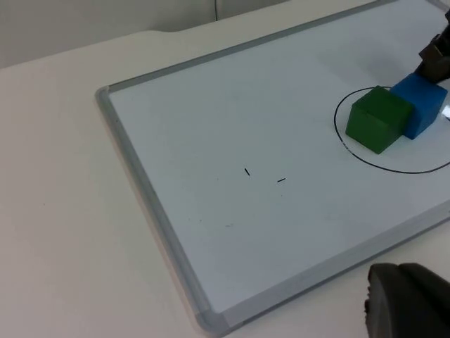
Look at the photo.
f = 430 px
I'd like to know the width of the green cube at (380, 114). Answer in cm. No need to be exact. ~7 centimeters.
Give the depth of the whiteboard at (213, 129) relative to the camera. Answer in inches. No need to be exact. ~22 inches.
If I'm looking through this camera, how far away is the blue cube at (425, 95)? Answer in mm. ~502 millimeters.
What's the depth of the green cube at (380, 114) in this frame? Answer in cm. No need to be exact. ~49 centimeters.
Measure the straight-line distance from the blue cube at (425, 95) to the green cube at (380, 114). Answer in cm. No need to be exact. ~6 centimeters.
